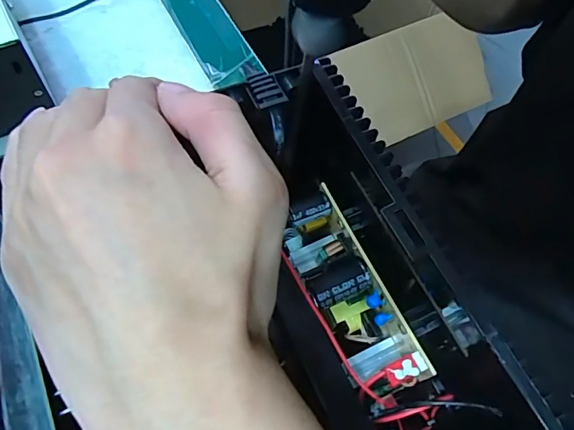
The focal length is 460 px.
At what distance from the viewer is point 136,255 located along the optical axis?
0.122 meters

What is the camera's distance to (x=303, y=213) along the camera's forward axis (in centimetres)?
22.0

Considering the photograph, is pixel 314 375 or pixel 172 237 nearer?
pixel 172 237

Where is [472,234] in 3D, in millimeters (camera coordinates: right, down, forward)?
(141, 15, 350)

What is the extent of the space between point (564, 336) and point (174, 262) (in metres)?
0.272

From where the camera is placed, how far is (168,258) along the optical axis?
123 mm

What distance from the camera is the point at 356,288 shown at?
0.209 metres

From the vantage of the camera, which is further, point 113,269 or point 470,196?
point 470,196

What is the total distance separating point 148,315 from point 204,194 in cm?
3.6

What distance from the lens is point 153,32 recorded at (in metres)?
0.390

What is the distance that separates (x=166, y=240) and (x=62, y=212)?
29 millimetres

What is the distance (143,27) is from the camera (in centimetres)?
39.2

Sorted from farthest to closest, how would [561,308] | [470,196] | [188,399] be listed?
[470,196] → [561,308] → [188,399]

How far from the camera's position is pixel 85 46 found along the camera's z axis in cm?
37.5

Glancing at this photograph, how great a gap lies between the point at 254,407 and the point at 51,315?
0.062 metres

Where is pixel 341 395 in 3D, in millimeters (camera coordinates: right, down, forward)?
(23, 76, 194)

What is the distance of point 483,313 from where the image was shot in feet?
1.105

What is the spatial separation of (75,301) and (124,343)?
0.018 m

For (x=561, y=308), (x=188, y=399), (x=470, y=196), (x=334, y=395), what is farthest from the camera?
(x=470, y=196)

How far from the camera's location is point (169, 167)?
128 millimetres

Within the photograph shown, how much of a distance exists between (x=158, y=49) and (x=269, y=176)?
294 mm

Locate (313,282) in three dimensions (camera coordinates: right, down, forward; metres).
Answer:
(0.012, 0.031, 0.211)
